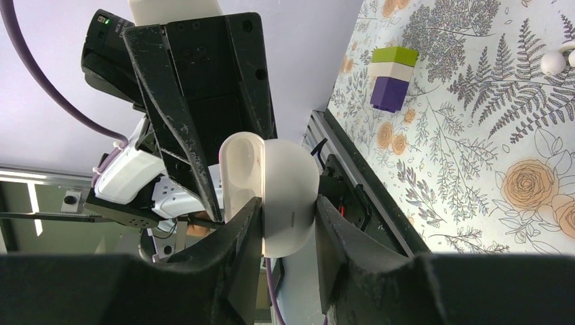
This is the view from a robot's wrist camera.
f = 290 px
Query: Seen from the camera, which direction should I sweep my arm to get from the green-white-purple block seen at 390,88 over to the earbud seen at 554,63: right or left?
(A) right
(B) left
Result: A
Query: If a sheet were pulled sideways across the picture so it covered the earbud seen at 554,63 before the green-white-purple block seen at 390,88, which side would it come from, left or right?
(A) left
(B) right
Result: B
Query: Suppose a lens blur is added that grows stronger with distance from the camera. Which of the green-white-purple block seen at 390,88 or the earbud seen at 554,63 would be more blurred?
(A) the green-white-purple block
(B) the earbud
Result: A
